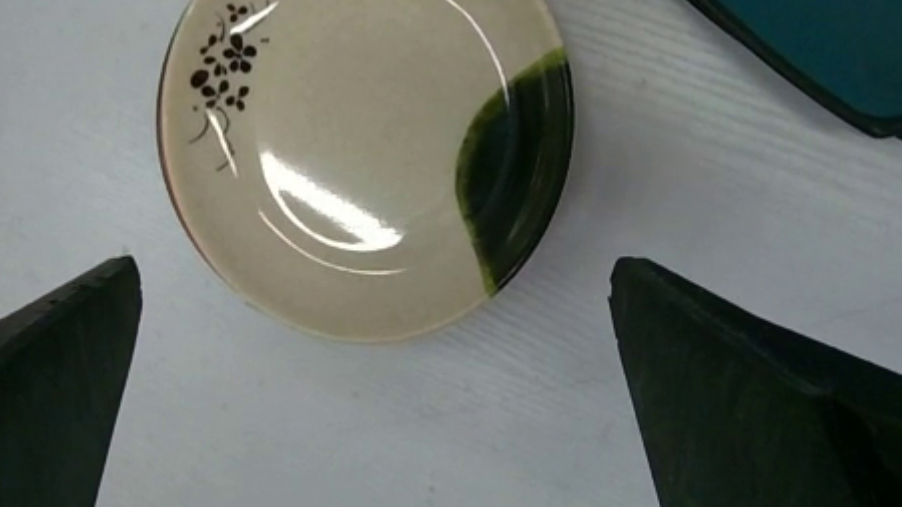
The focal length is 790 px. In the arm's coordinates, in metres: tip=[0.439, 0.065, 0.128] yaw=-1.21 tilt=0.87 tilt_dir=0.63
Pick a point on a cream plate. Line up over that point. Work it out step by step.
Cream plate: at (363, 99)
Going straight down, the gripper lands at: (480, 220)
Gap right in the image ≈ -0.046 m
Gap up in the image ≈ 0.042 m
Image right, in the arm's axes = (cos(yaw), sin(yaw)) = (cos(-1.21), sin(-1.21)) = (0.353, -0.936)
Image up, in the arm's axes = (-sin(yaw), cos(yaw)) = (0.936, 0.353)
Move = gap right × image right + gap up × image up = -0.046 × (0.353, -0.936) + 0.042 × (0.936, 0.353) = (0.023, 0.058) m
Target = tip + move = (0.439, 0.065) + (0.023, 0.058) = (0.462, 0.123) m
Distance to move = √(0.023² + 0.058²) = 0.062 m
Lined up already (within 0.02 m)? 0.062 ≥ 0.02, so no
